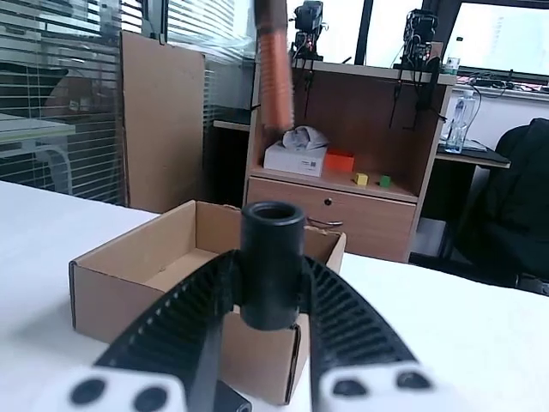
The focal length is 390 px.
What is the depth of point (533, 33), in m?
2.003
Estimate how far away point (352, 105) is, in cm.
156.1
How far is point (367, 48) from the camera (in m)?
2.082
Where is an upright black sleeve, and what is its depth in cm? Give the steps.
Pixel: (272, 230)
Opposite edges: (270, 331), (273, 201)
Span in the image = sqrt((273 - 270)^2 + (331 - 201)^2) = 130 px
Actual span ≈ 4.5 cm
Depth = focal length * actual span / span in the image = 390 * 4.5 / 130 = 13.5 cm
